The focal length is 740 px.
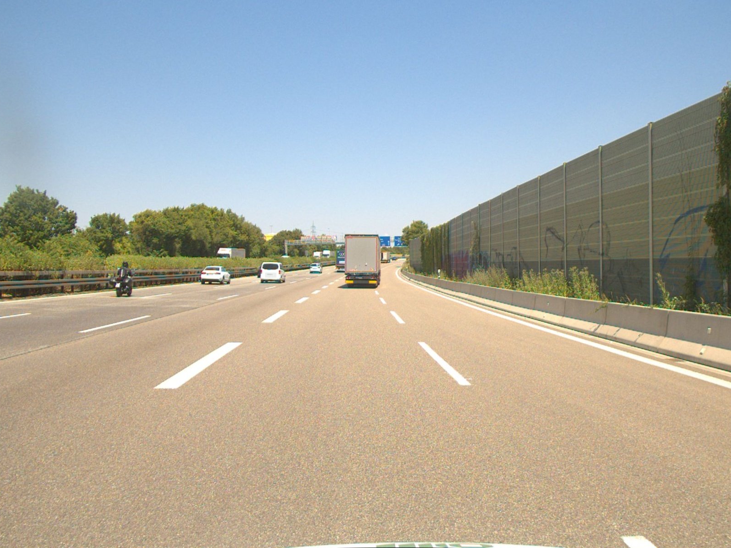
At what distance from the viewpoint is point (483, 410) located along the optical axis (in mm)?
8238

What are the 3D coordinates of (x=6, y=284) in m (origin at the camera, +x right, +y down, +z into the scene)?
(-14.97, 0.41, 31.40)

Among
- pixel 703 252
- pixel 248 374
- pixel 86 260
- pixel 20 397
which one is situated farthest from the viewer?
pixel 86 260

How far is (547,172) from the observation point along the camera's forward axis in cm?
3076

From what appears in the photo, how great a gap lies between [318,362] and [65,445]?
243 inches

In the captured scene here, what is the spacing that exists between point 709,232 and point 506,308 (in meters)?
12.8

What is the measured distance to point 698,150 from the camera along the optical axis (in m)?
17.4

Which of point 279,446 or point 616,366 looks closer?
point 279,446

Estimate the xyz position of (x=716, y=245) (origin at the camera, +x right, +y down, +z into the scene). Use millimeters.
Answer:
(7964, -631, 16425)

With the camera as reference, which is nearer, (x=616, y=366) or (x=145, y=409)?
(x=145, y=409)

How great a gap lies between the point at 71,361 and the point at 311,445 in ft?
23.2

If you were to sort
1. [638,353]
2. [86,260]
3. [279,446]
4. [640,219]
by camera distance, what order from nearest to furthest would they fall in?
[279,446] < [638,353] < [640,219] < [86,260]

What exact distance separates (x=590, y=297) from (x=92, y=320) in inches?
565

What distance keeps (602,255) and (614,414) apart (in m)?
17.0

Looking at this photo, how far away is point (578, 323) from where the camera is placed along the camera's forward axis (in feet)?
66.0

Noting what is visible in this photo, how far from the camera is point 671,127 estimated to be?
18797mm

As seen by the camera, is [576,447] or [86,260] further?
[86,260]

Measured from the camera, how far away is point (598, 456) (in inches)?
243

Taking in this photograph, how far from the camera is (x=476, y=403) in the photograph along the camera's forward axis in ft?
28.3

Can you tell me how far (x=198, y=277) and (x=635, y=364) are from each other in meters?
49.1

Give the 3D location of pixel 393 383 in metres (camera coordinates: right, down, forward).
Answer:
(0.38, 1.44, 10.15)

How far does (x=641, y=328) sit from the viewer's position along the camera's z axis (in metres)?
16.1

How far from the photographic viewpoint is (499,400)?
886cm
